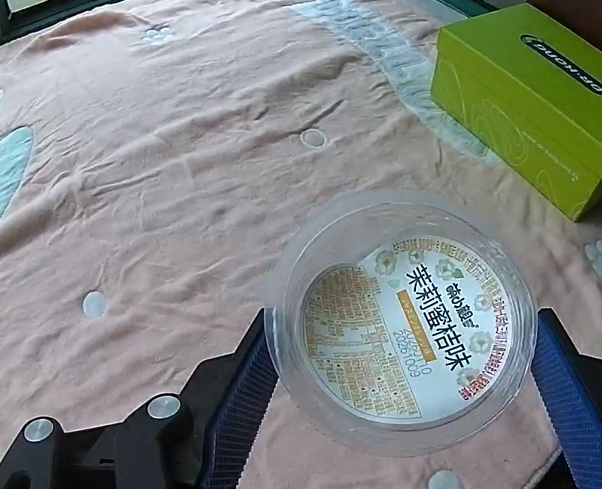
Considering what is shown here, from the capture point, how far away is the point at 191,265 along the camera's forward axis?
319 mm

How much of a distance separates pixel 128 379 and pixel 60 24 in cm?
48.0

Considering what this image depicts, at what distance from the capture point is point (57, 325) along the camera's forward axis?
0.284 meters

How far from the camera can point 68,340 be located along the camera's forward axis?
0.279 metres

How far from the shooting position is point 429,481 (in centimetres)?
23.3

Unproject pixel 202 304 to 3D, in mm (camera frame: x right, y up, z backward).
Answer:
(-66, -40, -301)

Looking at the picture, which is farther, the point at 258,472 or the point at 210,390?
the point at 258,472

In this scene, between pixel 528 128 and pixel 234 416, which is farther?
pixel 528 128

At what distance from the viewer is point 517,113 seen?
1.160 ft

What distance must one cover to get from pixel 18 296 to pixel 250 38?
384 millimetres

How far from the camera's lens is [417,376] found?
0.355 ft

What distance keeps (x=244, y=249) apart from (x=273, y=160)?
0.311ft

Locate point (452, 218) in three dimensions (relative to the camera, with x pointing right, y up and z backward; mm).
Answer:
(43, 7, -125)

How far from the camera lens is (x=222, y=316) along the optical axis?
0.296 meters

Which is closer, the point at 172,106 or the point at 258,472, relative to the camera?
the point at 258,472

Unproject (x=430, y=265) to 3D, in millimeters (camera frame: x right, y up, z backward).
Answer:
(35, -6, -121)

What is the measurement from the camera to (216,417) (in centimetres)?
8.0

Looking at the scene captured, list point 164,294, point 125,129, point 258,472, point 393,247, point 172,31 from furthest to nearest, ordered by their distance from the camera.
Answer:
point 172,31 → point 125,129 → point 164,294 → point 258,472 → point 393,247

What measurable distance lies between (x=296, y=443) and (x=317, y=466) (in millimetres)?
18

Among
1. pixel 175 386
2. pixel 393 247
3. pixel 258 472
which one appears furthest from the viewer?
pixel 175 386

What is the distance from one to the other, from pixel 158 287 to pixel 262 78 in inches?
10.12

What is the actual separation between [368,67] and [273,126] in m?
0.152

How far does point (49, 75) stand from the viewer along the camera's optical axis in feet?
1.489
